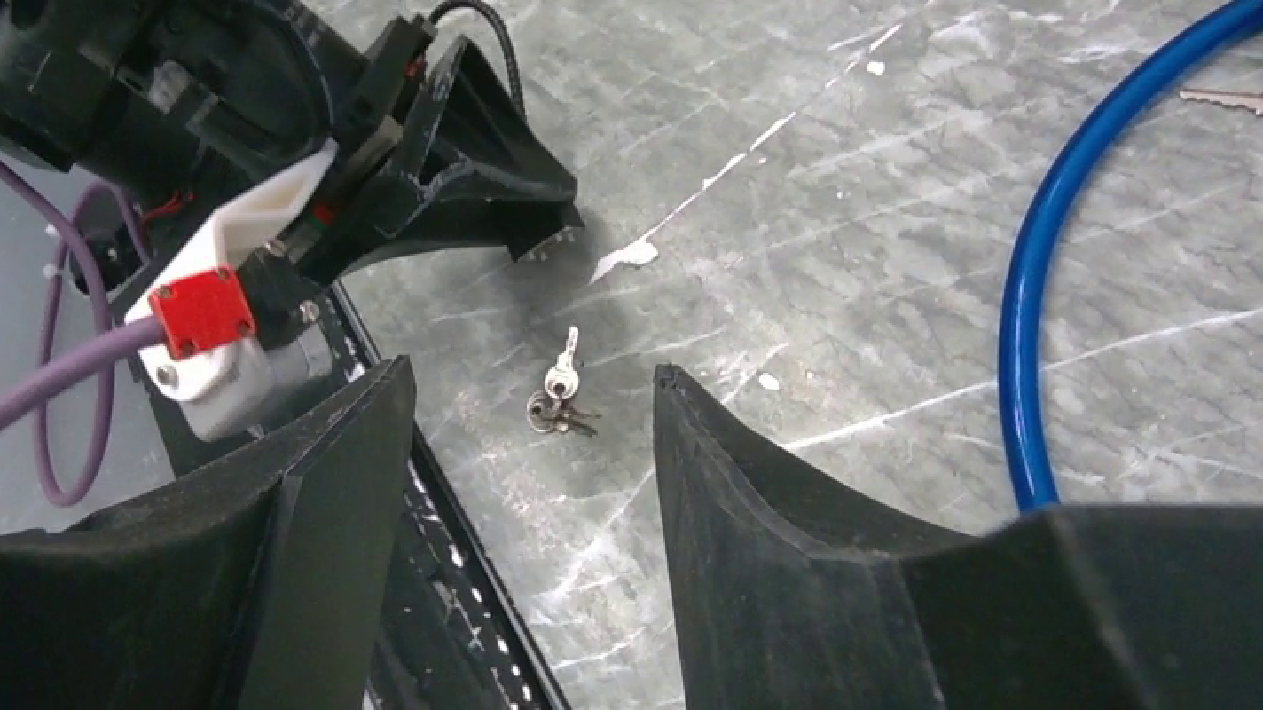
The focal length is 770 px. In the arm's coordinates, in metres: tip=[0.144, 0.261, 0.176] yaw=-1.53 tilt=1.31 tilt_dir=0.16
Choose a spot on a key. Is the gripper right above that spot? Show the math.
Key: pixel (1251, 102)
Going straight down, the gripper lands at: (724, 494)
Error right in the picture ≈ 0.195 m
Error up in the picture ≈ 0.122 m
Picture right, in the arm's axes = (cos(yaw), sin(yaw)) = (cos(-1.53), sin(-1.53)) = (0.041, -0.999)
Picture up, in the arm's axes = (-sin(yaw), cos(yaw)) = (0.999, 0.041)
Move = error right · picture right + error up · picture up = 0.195 · (0.041, -0.999) + 0.122 · (0.999, 0.041) = (0.130, -0.190) m
Goal = tip + move = (0.144, 0.261) + (0.130, -0.190) = (0.274, 0.071) m
Distance to move = √(0.130² + (-0.190)²) = 0.230 m
Lined up (within 0.02 m)? 0.230 ≥ 0.02, so no
